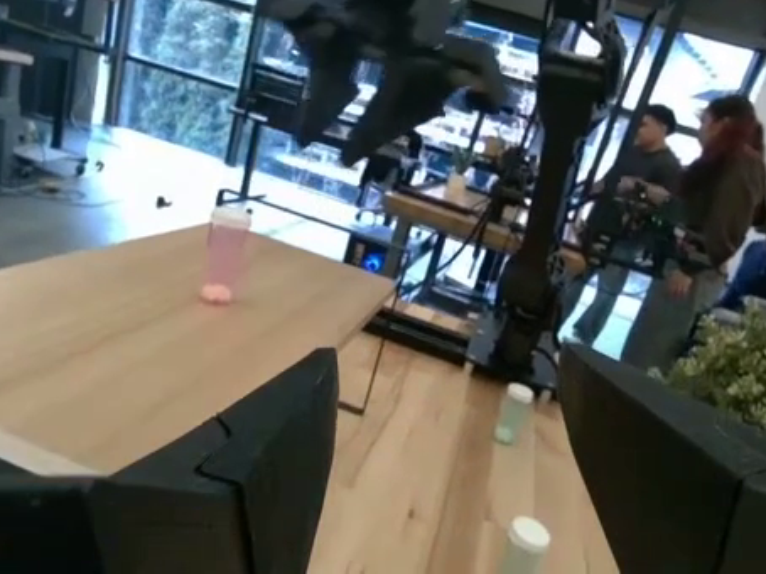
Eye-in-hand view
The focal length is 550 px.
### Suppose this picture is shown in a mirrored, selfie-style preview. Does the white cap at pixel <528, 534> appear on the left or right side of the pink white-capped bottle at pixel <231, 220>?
left

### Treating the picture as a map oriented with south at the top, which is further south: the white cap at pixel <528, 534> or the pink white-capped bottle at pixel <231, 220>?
the pink white-capped bottle

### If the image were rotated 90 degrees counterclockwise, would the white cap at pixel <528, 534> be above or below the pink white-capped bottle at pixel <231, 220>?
above

